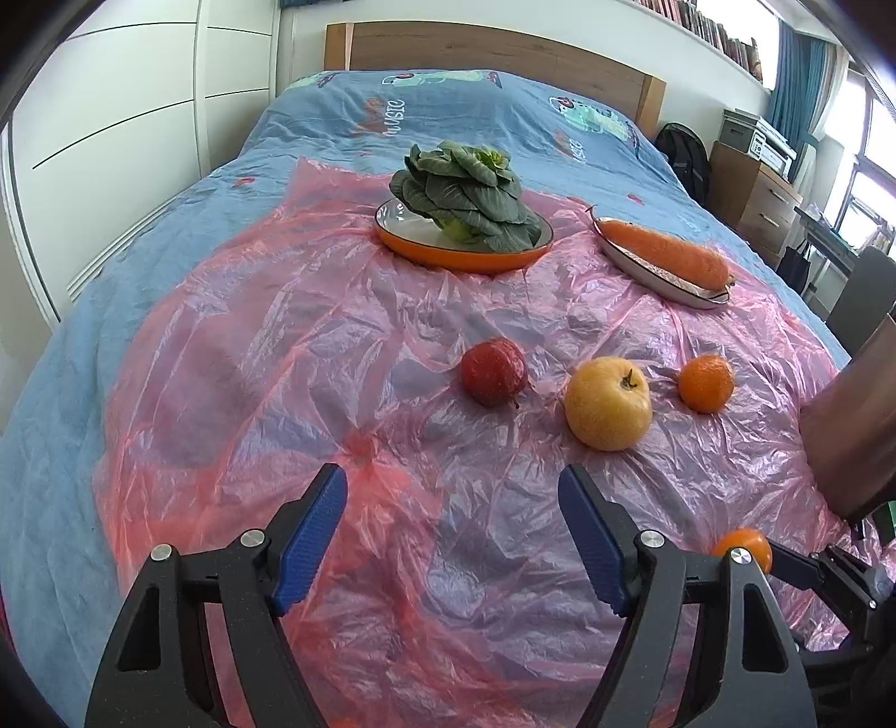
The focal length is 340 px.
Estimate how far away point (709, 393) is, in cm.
18.5
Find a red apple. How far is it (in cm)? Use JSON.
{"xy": [494, 371], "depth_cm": 17.3}
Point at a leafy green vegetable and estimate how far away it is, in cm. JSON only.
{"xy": [465, 196], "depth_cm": 25.5}
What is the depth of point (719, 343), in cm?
23.8
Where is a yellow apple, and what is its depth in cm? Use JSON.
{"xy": [608, 404], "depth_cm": 15.8}
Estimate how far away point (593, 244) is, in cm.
31.3
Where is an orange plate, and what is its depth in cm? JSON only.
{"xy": [448, 258], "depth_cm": 25.5}
